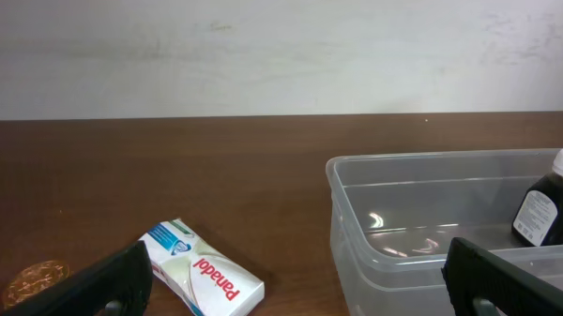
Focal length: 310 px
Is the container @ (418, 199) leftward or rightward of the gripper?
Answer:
right
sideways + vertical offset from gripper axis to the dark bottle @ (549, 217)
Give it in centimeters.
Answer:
24.8 right, 12.2 down
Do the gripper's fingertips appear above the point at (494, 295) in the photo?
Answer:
yes
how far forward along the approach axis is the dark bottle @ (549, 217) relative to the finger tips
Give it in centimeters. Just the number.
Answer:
17.0
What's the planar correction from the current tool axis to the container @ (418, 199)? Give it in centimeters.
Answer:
12.6 right, 12.2 down
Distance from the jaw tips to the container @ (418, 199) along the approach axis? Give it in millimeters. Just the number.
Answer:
200
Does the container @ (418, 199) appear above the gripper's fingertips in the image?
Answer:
yes
